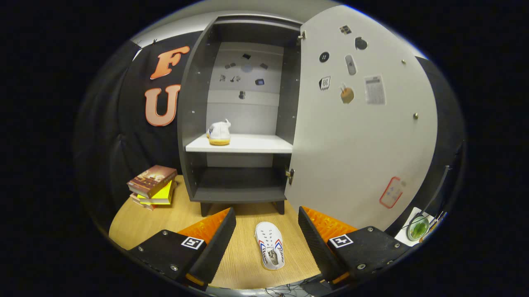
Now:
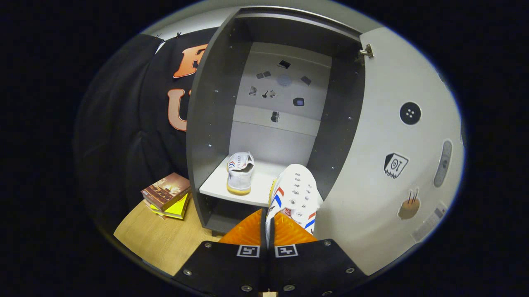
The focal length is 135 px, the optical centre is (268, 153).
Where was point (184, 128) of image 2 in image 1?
[163, 121]
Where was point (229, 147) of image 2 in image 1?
[206, 125]
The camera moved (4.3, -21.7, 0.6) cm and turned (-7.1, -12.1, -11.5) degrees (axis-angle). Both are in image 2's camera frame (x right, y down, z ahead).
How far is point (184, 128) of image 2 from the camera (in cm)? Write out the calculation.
Same point in image 1: (163, 121)
Lens distortion: too large to triangulate
Estimated depth ≈ 62.1 cm
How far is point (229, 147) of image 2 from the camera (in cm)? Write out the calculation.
Same point in image 1: (206, 125)
Lens distortion: too large to triangulate
Estimated depth ≈ 56.4 cm
